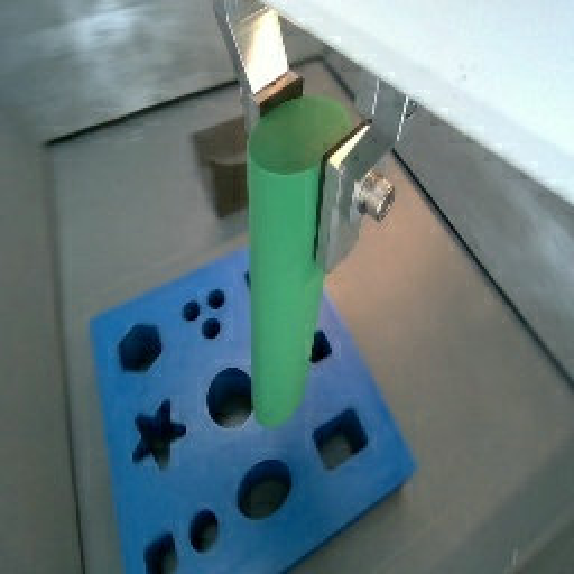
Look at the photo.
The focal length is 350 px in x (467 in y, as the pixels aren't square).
Need to know the nearer one: the surface at (422, 373) or the surface at (431, 128). Tell me briefly.
Answer: The surface at (422, 373) is nearer.
Which lies at a shorter distance from the camera: the surface at (43, 169) or the surface at (247, 438)? Tell me briefly.
Answer: Looks like the surface at (247, 438).
Compute the norm of the vector from the surface at (43, 169) to the surface at (422, 373). A rough figure will do. Tell me briefly.
Answer: Just about 553 millimeters.
For the log: distance between the surface at (247, 438) and the surface at (438, 140)? A rough figure will do. Tell me briefly.
Answer: It's about 418 millimeters.
How long would a straight line from the surface at (149, 182) to the surface at (171, 254) be? A rough figure will do. Tell me briefly.
Answer: About 116 millimeters, straight-line.
the depth at the surface at (149, 182)? A rough figure will do. Tell me briefly.
Answer: The surface at (149, 182) sits about 513 millimeters away.
So how far away from us is the surface at (438, 140) in this picture? A rough figure will do. Tell me briefly.
Answer: Its depth is about 506 millimeters.
From this vantage point, how far off is the surface at (171, 254)? A rough figure will do. Tell me briefly.
Answer: Roughly 452 millimeters from the viewpoint.
